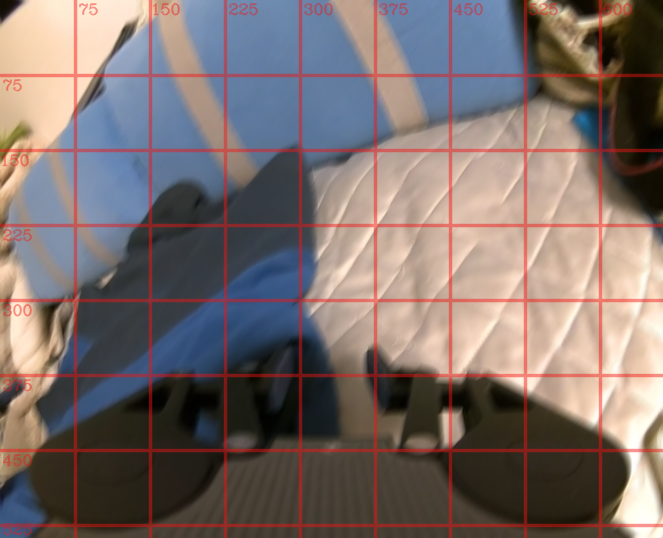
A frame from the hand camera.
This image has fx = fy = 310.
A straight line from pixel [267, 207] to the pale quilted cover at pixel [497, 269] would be 8 in long.
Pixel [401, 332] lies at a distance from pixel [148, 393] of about 7 in.
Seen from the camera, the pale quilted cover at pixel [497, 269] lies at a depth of 7 in.
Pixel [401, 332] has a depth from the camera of 8 in.
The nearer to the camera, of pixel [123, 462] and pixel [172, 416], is pixel [123, 462].
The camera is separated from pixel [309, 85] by 12 in.
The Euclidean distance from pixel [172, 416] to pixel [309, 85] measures 13 in.
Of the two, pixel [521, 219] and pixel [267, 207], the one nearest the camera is pixel [521, 219].
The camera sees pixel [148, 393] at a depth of 3 in.
